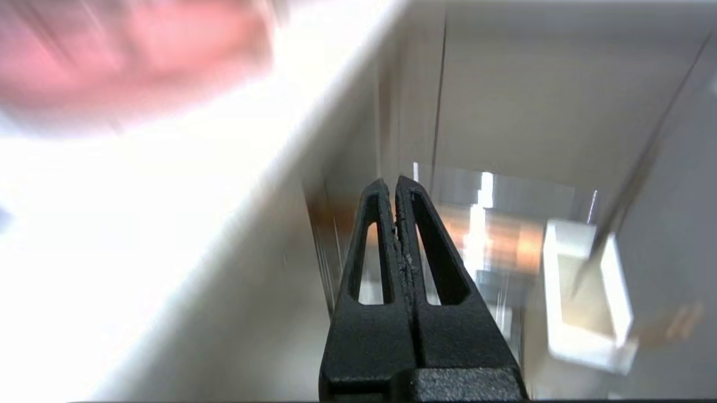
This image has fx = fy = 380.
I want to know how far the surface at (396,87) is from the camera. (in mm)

614

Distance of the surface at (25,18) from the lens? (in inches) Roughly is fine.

11

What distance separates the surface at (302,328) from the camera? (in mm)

332

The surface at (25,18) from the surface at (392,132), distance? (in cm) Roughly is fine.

48

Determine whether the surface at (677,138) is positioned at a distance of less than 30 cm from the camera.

No.

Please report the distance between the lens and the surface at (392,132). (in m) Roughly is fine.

0.65

